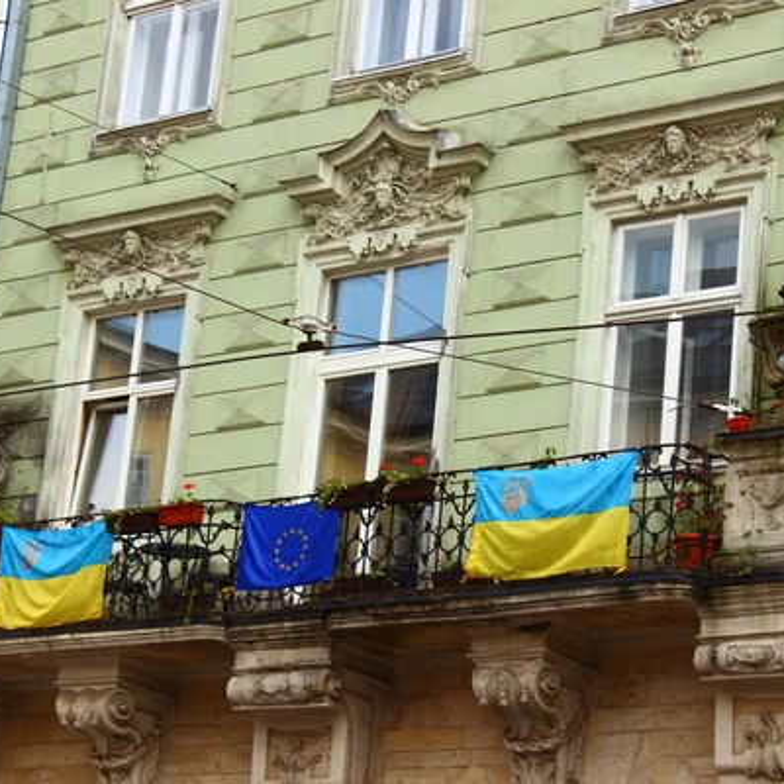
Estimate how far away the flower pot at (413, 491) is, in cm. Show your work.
Endpoints: (385, 493), (436, 487)
Physical span ≈ 36.5 cm
Apparent span = √((436 − 385)² + (493 − 487)²) = 51 px
Focal length ≈ 2400 px
Distance from the camera = focal length × physical span ÷ apparent span = 2400 × 36.5 ÷ 51 = 1717.6 cm
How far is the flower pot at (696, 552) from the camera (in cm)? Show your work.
Endpoints: (672, 545), (720, 545)
Physical span ≈ 31.4 cm
Apparent span = 720 − 672 = 48 px
Distance from the camera = focal length × physical span ÷ apparent span = 2400 × 31.4 ÷ 48 = 1570.0 cm
